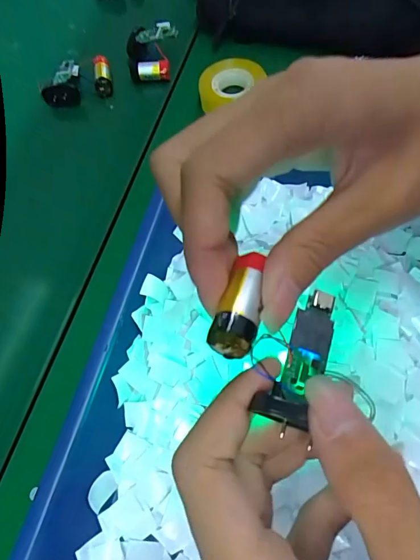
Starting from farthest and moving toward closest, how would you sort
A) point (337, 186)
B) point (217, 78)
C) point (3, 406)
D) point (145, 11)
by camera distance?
point (3, 406) → point (145, 11) → point (217, 78) → point (337, 186)

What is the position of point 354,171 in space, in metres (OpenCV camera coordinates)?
(0.050, -0.037, 0.130)

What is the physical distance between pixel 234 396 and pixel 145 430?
113 mm

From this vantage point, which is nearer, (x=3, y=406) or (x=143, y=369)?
(x=143, y=369)

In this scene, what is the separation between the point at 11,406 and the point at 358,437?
0.823 meters

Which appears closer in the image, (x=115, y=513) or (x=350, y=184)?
(x=350, y=184)

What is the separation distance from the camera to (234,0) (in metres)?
0.344

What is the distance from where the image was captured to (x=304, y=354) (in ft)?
0.452

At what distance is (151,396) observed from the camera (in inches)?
8.72

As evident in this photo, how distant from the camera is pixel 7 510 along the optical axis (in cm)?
65.1

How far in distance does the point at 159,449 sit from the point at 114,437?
1.05 inches

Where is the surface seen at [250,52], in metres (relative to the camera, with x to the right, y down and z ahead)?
(0.040, -0.227, 0.376)

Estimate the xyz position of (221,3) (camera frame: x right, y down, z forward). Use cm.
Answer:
(1.1, -25.8, 35.3)

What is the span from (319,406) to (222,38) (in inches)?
14.93

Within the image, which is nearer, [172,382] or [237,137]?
[237,137]

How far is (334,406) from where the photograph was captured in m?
0.110

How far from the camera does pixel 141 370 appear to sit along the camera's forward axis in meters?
0.226

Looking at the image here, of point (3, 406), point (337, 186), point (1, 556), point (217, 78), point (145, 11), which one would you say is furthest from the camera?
point (3, 406)

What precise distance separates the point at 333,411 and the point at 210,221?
0.068 m

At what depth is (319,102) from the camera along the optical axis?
11.2 centimetres

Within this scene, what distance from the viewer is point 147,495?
0.208 meters

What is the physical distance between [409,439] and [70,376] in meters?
0.722

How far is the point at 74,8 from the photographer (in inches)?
16.05
